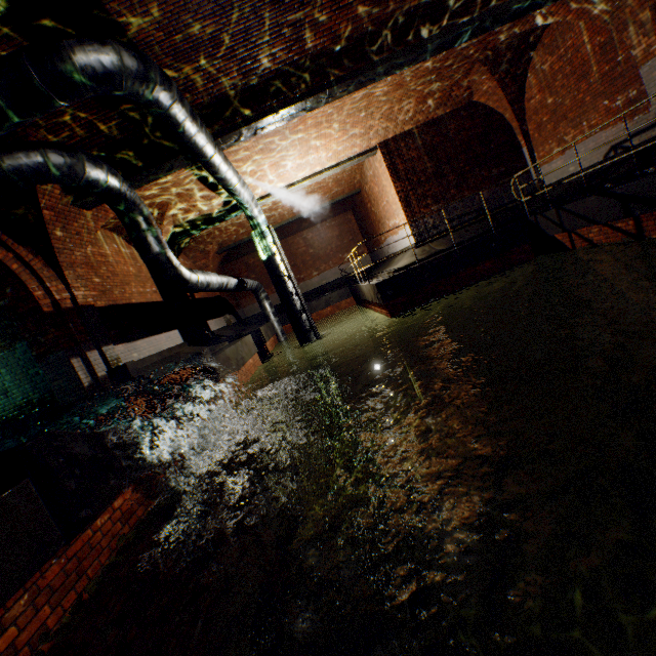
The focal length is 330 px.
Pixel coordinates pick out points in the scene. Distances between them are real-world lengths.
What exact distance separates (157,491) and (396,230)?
40.9 ft

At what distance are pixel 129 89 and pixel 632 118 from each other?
11238mm

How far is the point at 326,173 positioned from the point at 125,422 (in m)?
10.8

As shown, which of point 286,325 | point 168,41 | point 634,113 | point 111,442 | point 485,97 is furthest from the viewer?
point 286,325

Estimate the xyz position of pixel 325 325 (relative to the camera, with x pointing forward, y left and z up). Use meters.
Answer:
(20.30, 0.16, 0.16)

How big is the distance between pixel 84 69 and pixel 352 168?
38.5 feet

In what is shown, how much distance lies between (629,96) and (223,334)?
50.5ft

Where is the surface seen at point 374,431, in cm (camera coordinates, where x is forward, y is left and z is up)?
(1208, -172, -379)

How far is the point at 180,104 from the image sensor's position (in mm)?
5355

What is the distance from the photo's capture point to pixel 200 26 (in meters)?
4.88

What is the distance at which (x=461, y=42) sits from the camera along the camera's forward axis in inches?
289

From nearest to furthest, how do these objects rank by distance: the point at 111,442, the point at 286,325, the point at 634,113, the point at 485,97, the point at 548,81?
1. the point at 111,442
2. the point at 634,113
3. the point at 548,81
4. the point at 485,97
5. the point at 286,325

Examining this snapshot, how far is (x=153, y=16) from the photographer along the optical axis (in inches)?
175

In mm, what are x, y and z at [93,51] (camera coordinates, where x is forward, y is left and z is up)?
(4059, 2898, 3418)

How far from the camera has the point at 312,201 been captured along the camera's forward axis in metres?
16.2

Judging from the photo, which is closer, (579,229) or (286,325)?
(579,229)

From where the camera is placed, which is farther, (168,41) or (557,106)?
(557,106)

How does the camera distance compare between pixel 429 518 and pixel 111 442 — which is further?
pixel 429 518

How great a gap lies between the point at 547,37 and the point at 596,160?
3808 mm

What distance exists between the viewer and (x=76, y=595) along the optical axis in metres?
2.95

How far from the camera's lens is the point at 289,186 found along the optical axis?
11953 millimetres

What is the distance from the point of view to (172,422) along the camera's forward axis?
18.4ft

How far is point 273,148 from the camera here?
9516mm
